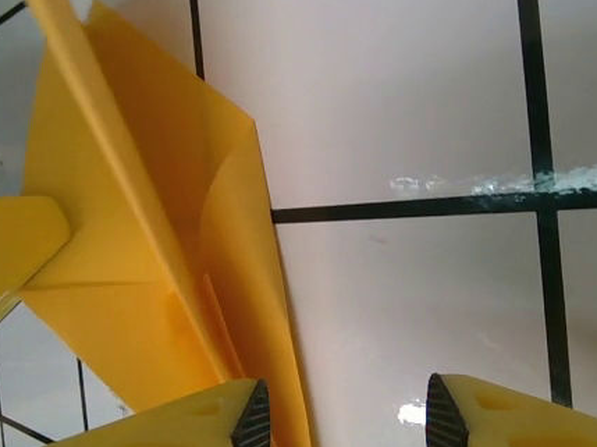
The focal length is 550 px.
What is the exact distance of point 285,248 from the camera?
15.2 centimetres

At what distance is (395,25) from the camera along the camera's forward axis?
0.12 metres

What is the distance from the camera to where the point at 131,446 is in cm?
7.2

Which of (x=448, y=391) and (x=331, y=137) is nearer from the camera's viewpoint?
(x=448, y=391)

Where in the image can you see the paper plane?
[156,238]

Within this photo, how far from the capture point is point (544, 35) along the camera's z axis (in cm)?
9.9

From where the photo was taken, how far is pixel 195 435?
0.237 feet

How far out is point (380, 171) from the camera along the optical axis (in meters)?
0.13

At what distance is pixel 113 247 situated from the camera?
184mm

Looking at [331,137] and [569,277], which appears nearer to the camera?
[569,277]

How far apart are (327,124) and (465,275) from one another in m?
0.05

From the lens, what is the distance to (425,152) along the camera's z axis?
4.69 inches

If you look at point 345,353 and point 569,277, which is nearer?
point 569,277

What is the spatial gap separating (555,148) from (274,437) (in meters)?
0.10

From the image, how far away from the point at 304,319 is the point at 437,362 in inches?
1.59

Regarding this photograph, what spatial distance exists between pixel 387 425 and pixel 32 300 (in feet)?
0.42

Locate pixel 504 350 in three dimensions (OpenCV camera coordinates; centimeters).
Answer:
(4.3, 2.6, 11.2)

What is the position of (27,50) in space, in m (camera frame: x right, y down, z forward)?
(-0.120, -0.077, 0.248)
